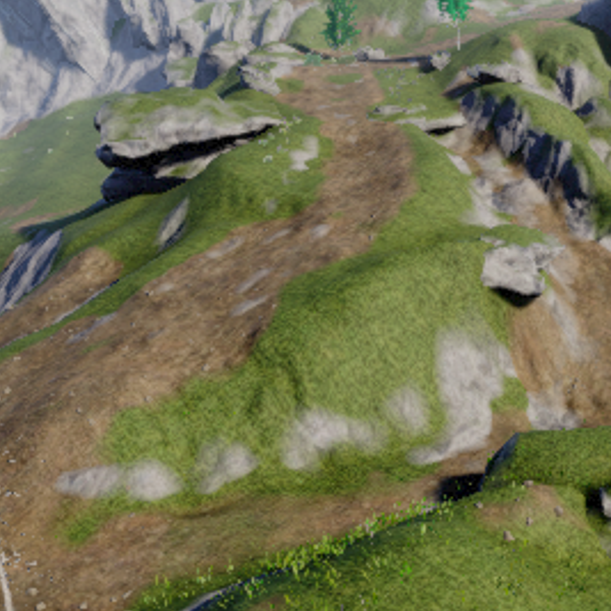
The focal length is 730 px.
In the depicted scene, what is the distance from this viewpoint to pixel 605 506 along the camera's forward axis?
2258 cm

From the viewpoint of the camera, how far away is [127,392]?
3232 centimetres

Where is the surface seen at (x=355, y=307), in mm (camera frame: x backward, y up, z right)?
(-33557, -3, 2457)

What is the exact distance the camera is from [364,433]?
31.7 metres

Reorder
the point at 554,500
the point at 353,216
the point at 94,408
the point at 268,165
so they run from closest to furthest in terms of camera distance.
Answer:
1. the point at 554,500
2. the point at 94,408
3. the point at 353,216
4. the point at 268,165

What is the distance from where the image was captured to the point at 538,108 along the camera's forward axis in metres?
52.6

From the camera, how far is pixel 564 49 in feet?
207

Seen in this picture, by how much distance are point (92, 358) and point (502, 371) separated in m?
18.6

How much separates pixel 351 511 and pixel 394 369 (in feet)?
23.3

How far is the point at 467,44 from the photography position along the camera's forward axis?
69656 millimetres

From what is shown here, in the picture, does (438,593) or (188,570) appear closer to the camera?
(438,593)

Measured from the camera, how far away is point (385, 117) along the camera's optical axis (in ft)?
184

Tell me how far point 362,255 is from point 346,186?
1015cm

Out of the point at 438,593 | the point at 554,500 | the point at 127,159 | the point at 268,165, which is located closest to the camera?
the point at 438,593

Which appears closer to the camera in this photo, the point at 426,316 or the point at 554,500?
the point at 554,500

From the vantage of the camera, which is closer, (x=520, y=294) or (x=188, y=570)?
(x=188, y=570)

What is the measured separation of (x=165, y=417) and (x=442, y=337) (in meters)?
12.2

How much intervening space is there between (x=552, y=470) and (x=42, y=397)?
20951 mm

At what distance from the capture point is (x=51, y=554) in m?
27.3

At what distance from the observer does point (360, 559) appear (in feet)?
66.4

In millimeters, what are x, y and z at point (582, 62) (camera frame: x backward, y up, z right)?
(-61730, 22253, 25338)

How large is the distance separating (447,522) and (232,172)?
32.6 m

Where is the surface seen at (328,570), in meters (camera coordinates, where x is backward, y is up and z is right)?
(-19.29, -6.39, 0.77)
